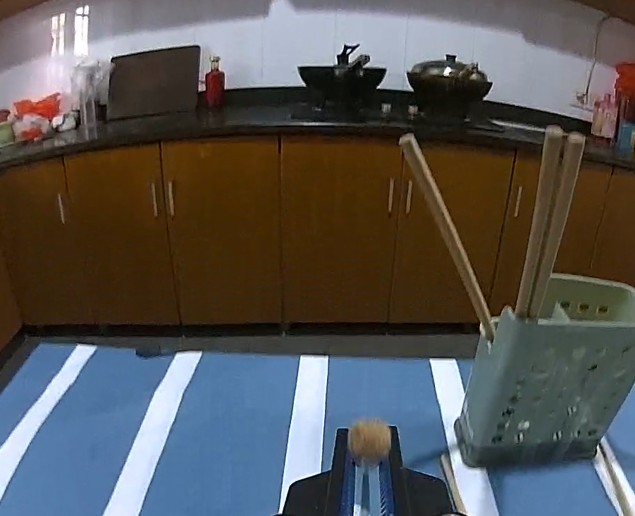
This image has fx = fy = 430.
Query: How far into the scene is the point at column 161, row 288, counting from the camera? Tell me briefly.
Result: Depth: 1.52 m.
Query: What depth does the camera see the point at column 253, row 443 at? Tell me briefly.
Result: Around 0.33 m.
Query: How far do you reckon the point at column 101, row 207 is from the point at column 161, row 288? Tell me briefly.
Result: That's roughly 0.37 m.
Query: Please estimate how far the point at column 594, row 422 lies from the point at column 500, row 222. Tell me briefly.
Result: Around 1.24 m, point to point.
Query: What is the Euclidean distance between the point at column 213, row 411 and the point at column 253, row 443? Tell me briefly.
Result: It comes to 0.05 m.
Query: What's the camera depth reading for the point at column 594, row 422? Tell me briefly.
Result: Roughly 0.28 m.
